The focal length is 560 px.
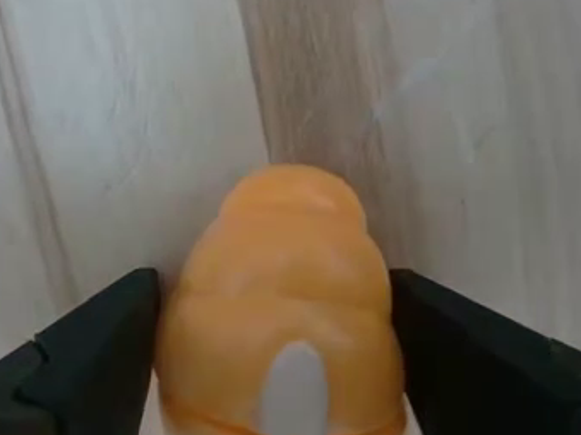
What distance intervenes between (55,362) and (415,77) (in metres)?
0.079

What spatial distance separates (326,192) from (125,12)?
1.91 inches

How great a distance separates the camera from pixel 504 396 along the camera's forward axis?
73mm

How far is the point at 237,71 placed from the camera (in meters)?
0.102

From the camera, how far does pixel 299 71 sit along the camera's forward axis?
4.06 inches

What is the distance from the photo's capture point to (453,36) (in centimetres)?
10.5

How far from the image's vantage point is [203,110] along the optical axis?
10.2 cm

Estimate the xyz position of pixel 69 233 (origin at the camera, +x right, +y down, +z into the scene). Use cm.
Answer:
(-4.3, 0.3, 10.4)

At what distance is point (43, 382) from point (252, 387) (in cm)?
3.6

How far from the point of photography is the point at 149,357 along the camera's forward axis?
9.5 cm

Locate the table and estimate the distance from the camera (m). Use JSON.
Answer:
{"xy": [530, 93], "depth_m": 0.110}

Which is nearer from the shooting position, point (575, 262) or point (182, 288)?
point (182, 288)

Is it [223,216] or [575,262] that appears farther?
[575,262]

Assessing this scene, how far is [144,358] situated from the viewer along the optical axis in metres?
0.092

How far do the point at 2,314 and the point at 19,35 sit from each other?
0.179 ft

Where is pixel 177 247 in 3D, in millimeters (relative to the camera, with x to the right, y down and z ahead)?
(-22, 6, 108)

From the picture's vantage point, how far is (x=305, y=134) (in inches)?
4.17
